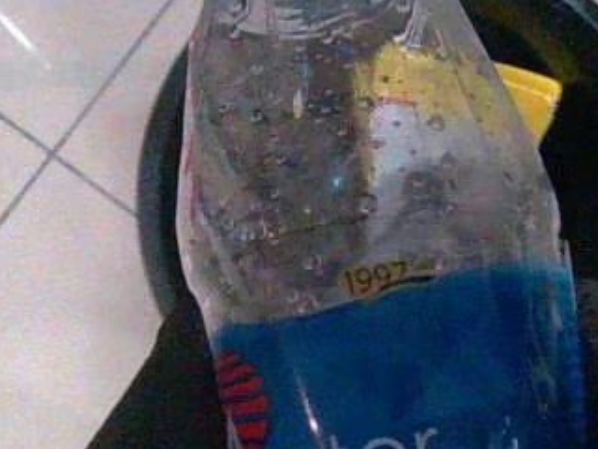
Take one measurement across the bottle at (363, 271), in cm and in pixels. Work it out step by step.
Physical size ≈ 4.0 cm
Edge pixels: (193, 288), (565, 253)
Size in pixels = sqrt((565 - 193)^2 + (288 - 253)^2) = 374 px
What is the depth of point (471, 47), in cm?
9.0
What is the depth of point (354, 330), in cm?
6.9
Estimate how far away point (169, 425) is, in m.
0.071
